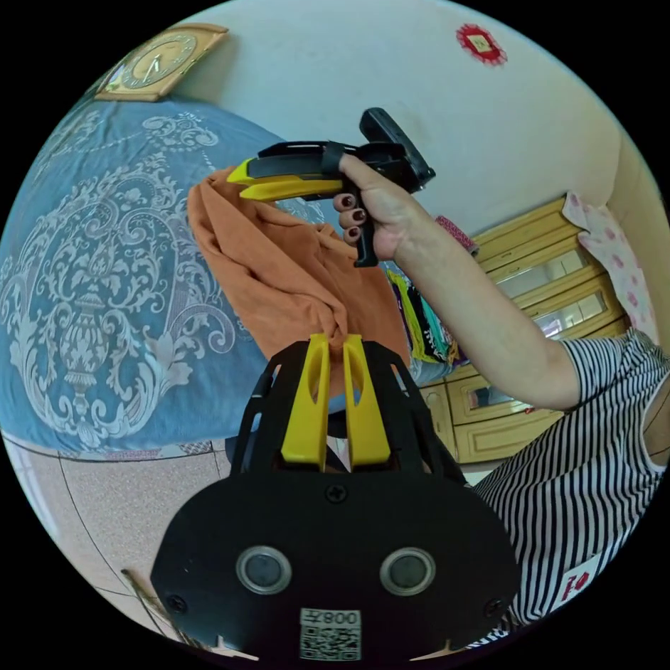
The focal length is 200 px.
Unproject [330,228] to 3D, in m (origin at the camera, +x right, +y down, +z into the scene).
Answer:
(-0.016, -0.358, 0.621)

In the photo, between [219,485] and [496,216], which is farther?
[496,216]

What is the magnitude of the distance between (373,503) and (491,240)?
2407mm

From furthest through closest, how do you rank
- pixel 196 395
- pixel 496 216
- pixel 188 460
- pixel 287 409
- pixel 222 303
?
1. pixel 496 216
2. pixel 188 460
3. pixel 222 303
4. pixel 196 395
5. pixel 287 409

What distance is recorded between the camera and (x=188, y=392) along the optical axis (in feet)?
0.736

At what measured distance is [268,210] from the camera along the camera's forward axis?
0.426m

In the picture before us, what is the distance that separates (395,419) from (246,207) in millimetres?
488

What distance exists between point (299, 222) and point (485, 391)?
205.2cm

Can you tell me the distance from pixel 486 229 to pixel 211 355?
8.197 ft

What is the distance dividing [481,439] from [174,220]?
8.277 ft

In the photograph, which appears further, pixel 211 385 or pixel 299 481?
pixel 211 385

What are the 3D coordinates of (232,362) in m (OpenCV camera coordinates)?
(-0.164, 0.043, 0.293)

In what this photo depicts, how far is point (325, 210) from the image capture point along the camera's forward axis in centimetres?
74.2

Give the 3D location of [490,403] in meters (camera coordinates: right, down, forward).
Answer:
(1.485, 0.642, 1.495)

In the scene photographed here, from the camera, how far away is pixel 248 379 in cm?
30.2

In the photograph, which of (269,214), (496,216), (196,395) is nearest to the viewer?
(196,395)

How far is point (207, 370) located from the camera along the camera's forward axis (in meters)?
0.258

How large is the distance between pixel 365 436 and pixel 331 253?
2.008ft

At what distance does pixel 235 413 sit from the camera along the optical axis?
0.269 meters

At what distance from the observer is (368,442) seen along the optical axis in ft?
0.215

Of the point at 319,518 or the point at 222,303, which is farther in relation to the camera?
the point at 222,303

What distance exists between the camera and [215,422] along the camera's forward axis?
243 mm

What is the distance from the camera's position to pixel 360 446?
64mm
